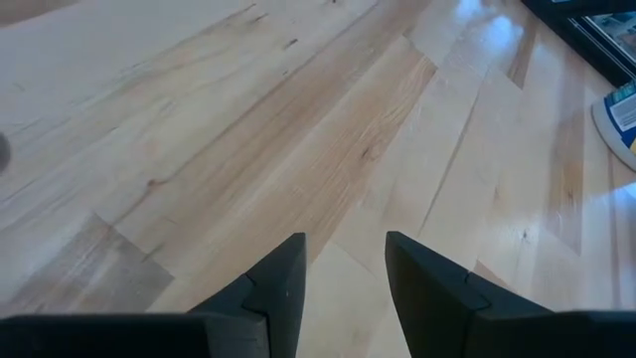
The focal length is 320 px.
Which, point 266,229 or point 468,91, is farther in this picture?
point 468,91

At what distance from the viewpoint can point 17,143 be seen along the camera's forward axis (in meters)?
0.125

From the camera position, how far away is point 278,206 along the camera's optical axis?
0.528 feet

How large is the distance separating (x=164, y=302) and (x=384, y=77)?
0.205 metres

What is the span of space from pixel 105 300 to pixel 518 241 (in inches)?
9.64

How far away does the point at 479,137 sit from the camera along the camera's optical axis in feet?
0.861

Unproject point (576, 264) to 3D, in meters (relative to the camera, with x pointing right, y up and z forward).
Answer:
(0.197, -0.063, 0.245)

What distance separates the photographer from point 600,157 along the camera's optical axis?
345 millimetres

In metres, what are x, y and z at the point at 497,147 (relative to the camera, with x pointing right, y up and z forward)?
(0.148, 0.029, 0.267)

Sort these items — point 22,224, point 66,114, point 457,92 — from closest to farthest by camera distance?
point 22,224, point 66,114, point 457,92

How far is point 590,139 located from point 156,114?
43.2cm

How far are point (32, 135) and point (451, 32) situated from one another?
0.343 meters

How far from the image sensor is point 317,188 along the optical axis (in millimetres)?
175

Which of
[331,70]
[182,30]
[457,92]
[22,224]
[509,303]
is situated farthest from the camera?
[457,92]

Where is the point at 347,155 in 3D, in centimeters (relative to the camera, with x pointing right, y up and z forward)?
(1.6, 1.6, 19.4)

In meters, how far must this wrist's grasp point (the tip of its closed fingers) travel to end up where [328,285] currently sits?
0.054

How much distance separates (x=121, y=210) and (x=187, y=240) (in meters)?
0.029

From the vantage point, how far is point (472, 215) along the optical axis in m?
0.218

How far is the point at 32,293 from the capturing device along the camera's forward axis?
0.355ft

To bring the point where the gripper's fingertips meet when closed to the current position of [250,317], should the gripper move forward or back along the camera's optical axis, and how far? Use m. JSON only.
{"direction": "back", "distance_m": 0.055}

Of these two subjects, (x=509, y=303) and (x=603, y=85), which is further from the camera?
(x=603, y=85)

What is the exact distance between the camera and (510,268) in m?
0.212

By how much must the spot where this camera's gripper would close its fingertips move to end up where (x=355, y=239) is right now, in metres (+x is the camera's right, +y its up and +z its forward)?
(0.009, -0.011, 0.062)

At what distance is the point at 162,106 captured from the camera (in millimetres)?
157

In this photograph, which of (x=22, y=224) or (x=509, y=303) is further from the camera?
(x=22, y=224)

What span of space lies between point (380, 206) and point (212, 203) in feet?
0.307

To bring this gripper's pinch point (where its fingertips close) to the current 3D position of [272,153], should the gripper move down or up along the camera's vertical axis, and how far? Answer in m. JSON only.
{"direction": "up", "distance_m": 0.034}
